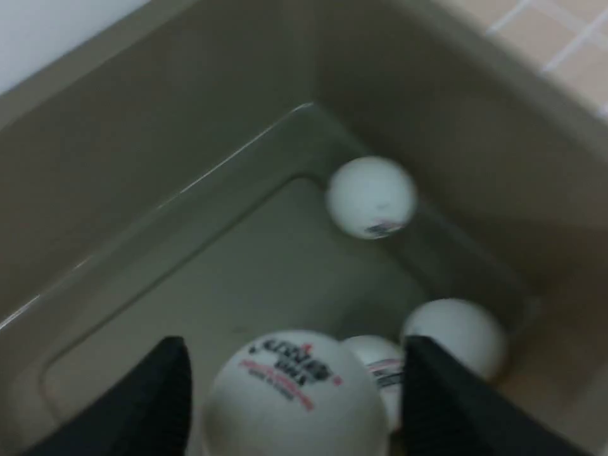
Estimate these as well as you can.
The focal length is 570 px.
> ok so the spot at (110, 237) and the spot at (569, 325), which one is further away from the camera in this shot
1) the spot at (110, 237)
2) the spot at (569, 325)
1
> If I'm looking through this camera, how far away is the spot at (524, 111)?
1) 151mm
2) 103mm
3) 221mm
4) 324mm
3
> How far is the spot at (524, 111) located from the spot at (110, 237)?
1) 93mm
2) 202mm
3) 438mm
2
> Which has the larger distance to the camera, the spot at (445, 254) or the spot at (114, 402)?
1) the spot at (445, 254)
2) the spot at (114, 402)
1
